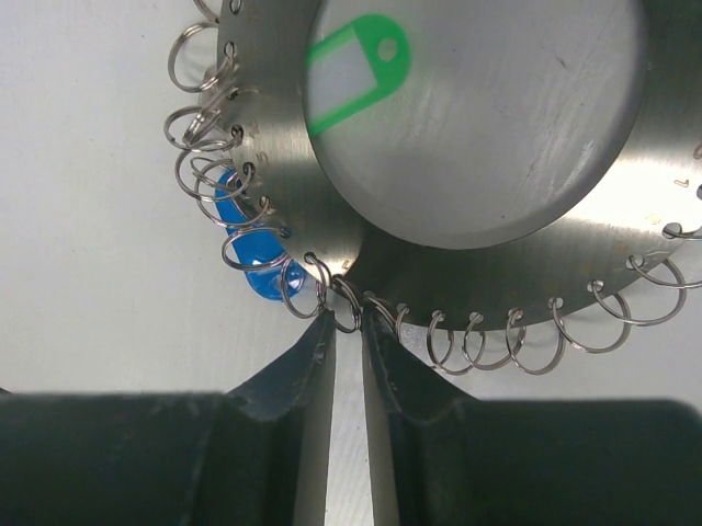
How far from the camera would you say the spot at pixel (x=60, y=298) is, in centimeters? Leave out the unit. 19.4
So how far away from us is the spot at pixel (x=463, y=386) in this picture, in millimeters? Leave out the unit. 156
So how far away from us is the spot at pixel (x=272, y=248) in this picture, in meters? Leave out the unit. 0.146
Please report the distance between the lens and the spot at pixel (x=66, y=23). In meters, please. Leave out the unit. 0.141
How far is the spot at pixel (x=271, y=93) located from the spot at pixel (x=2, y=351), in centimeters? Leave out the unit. 20.9
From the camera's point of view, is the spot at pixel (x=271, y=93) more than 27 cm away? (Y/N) N
